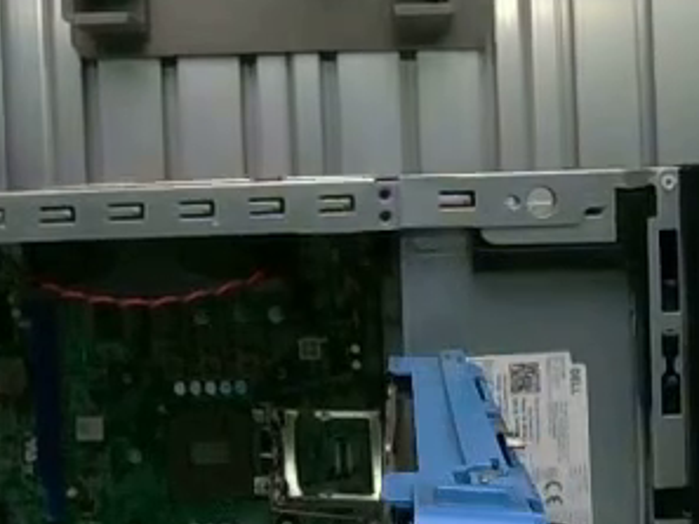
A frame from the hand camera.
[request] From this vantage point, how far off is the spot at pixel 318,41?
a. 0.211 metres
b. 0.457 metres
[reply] b
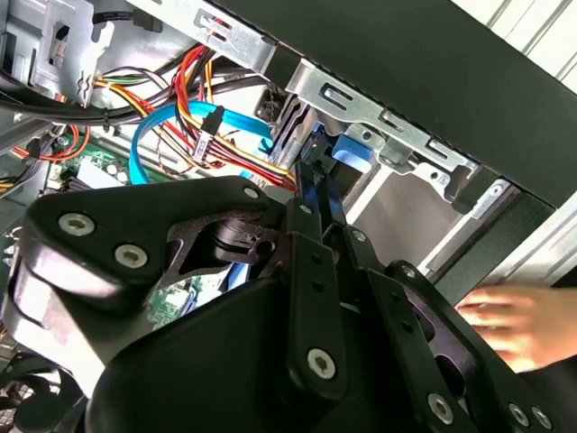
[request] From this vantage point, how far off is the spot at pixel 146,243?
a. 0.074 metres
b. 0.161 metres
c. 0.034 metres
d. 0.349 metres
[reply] a
